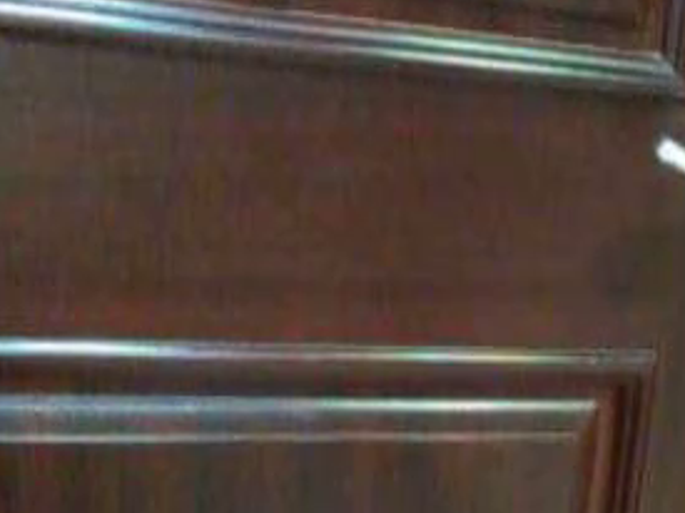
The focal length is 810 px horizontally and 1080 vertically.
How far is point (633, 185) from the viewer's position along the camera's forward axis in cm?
45.5

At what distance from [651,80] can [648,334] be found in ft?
0.39

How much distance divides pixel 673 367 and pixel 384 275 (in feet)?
0.62

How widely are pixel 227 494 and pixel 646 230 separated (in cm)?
27.5

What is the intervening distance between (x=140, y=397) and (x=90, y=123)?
4.49 inches

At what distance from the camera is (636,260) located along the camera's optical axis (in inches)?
18.28

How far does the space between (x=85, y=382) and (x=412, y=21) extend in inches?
9.06

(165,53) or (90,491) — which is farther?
(90,491)

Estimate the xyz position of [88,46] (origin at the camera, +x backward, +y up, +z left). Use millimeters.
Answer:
(-439, 76, 120)

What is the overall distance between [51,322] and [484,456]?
247 millimetres

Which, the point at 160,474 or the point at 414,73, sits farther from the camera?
the point at 160,474

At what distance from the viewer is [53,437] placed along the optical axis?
0.48m

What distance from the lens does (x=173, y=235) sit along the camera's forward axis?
18.12 inches

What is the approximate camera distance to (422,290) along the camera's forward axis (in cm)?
46.8

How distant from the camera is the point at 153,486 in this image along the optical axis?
19.34 inches

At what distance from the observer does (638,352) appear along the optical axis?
0.48 metres

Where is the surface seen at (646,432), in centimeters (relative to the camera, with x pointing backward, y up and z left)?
(-49.0, -8.4, -19.5)

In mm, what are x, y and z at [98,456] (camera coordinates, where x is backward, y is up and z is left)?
(-486, -85, 132)

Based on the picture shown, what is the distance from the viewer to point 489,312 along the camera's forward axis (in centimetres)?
47.1

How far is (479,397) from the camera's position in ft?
1.58
